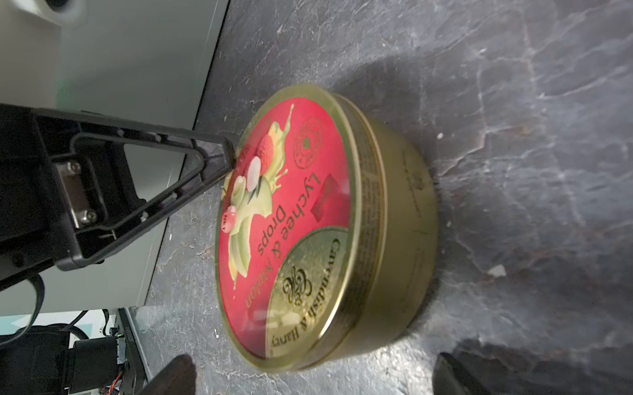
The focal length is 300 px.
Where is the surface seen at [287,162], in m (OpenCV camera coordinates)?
(-0.011, -0.012, 0.111)

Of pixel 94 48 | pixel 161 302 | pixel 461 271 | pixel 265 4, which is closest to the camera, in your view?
pixel 461 271

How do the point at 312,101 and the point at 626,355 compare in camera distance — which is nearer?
the point at 626,355

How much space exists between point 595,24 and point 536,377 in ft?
0.294

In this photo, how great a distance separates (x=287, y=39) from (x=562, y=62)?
0.520 ft

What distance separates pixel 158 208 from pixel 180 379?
0.271 ft

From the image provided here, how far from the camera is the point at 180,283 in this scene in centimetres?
30.5

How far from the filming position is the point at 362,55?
145 millimetres

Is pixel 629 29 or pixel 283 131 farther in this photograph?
pixel 283 131

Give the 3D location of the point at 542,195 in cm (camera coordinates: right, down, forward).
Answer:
(6.3, 0.0, 8.4)

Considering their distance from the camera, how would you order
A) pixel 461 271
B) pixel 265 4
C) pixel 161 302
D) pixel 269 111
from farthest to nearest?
1. pixel 161 302
2. pixel 265 4
3. pixel 269 111
4. pixel 461 271

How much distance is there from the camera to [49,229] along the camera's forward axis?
127 millimetres

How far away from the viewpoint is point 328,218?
89mm

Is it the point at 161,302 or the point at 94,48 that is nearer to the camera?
the point at 94,48

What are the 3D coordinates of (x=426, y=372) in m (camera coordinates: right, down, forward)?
(0.038, 0.057, 0.102)

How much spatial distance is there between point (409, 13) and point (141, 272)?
40.4 cm

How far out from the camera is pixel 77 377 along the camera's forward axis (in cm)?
35.9

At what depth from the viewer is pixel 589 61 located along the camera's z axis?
0.264 feet

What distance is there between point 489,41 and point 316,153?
0.068 m

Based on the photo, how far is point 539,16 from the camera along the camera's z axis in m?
0.091

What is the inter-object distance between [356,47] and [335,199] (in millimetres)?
95

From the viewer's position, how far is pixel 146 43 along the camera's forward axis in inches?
10.81

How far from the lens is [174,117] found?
1.040 feet
